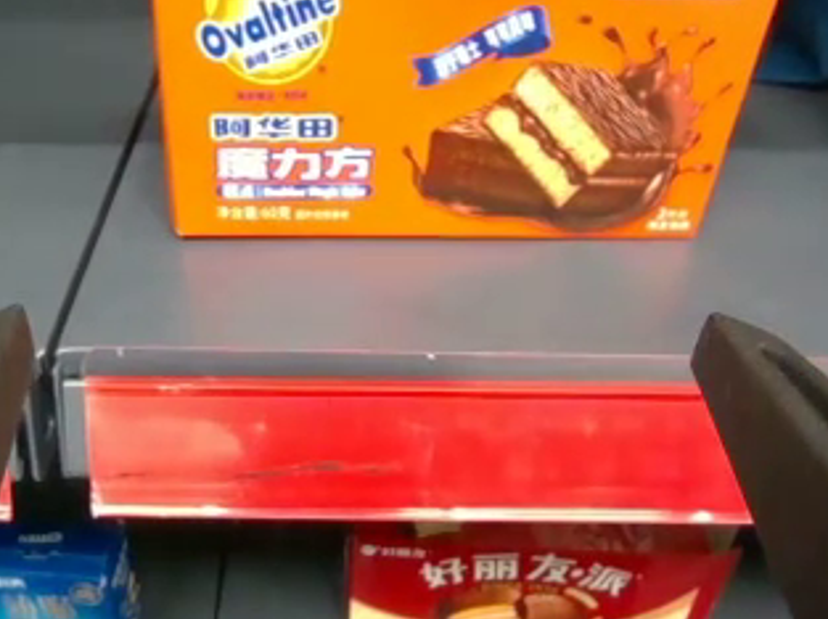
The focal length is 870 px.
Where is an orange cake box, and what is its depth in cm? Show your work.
Pixel: (461, 56)
Endpoints: (160, 63), (752, 63)
Span in the image = 752 - 160 = 592 px
Actual span ≈ 17.0 cm
Depth = focal length · actual span / span in the image = 870 · 17.0 / 592 = 25.0 cm
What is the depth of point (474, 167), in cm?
26.6
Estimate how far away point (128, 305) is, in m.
0.257
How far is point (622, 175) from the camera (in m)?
0.270
